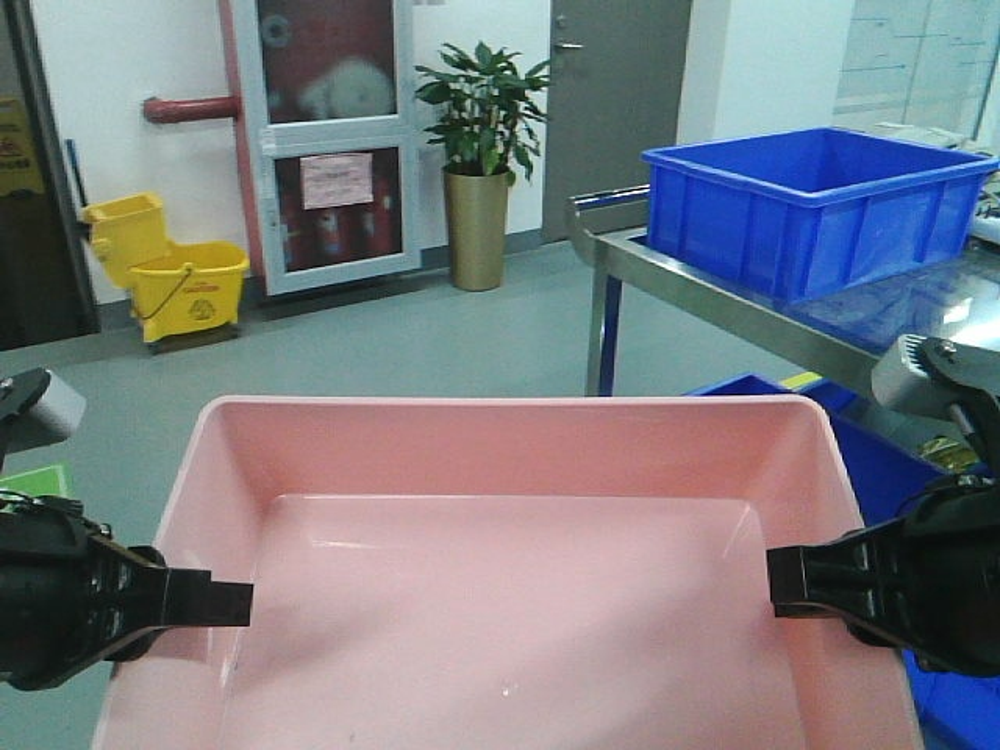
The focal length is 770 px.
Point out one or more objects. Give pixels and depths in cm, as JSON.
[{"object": "pink plastic bin", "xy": [422, 572], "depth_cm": 44.9}]
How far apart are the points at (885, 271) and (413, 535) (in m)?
1.08
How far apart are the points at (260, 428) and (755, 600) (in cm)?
29.3
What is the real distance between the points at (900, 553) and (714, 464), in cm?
14.5
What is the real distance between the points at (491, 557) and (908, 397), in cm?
24.4
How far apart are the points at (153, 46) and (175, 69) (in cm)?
10.3
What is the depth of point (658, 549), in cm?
45.3
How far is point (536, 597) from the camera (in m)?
0.44
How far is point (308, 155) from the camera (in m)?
2.94
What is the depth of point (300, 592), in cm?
44.3
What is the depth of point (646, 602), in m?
0.43
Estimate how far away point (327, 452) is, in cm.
43.7
